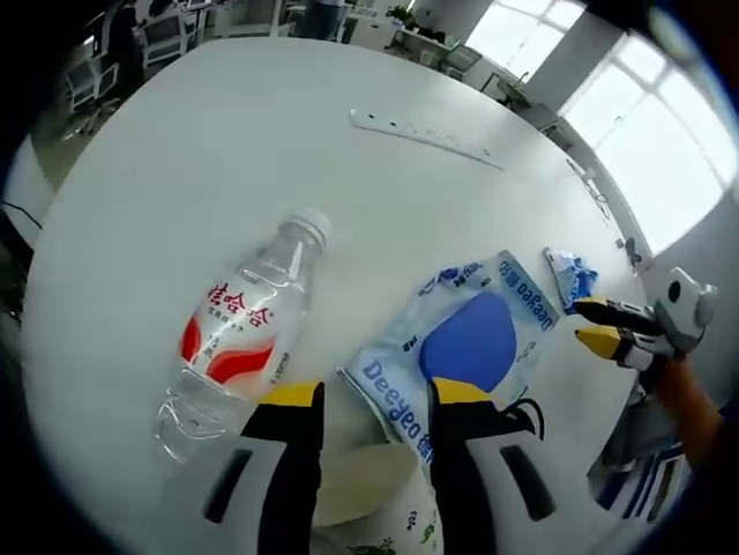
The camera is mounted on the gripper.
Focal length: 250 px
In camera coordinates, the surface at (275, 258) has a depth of 11.6 cm.
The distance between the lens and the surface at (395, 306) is 18.2 cm.
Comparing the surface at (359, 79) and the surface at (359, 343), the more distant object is the surface at (359, 79).
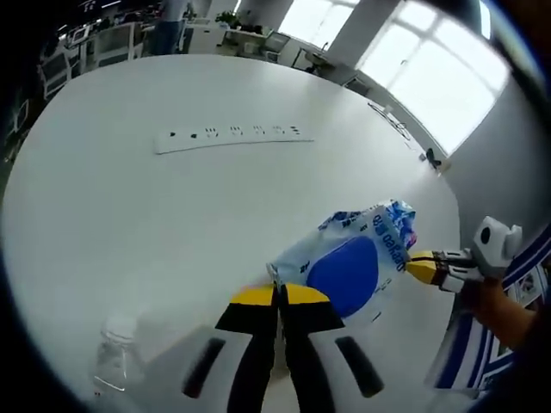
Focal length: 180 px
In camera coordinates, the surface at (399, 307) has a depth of 20.4 cm.
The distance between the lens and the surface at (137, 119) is 20.5 cm.
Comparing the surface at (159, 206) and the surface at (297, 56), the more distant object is the surface at (297, 56).
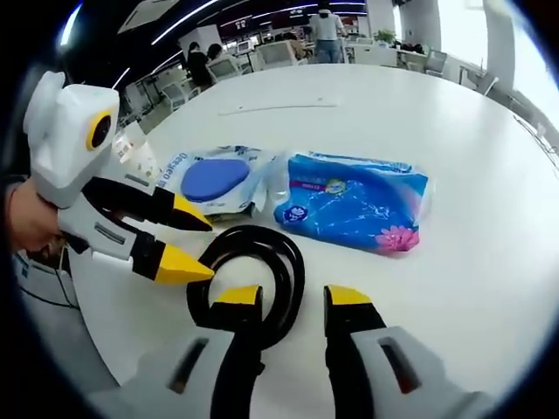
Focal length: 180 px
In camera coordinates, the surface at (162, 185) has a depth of 23.8 cm.
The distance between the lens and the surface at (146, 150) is 21.6 cm.
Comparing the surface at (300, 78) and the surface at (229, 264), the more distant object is the surface at (300, 78).
